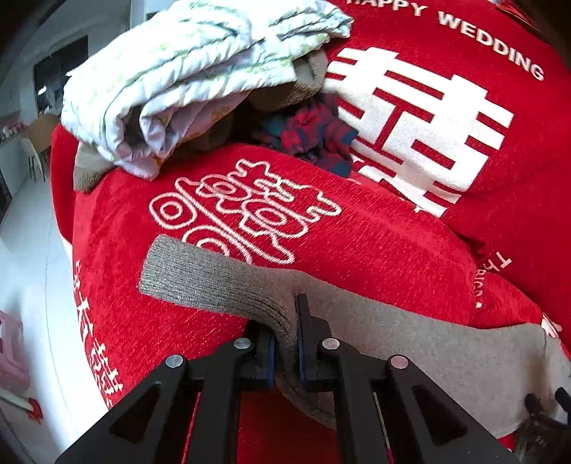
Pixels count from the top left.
(1) Need depth of pixel (408, 122) from the camera. Give it in centimetres. Digits only.
Solution: 28.4
(2) Find the distance between pixel (121, 319) and the camera. Give it in centimetres. Digits only.
Solution: 13.9
(3) How far apart are pixel (408, 122) and pixel (393, 181) in real space, point to point, in centimetres? Digits only.
Solution: 11.1
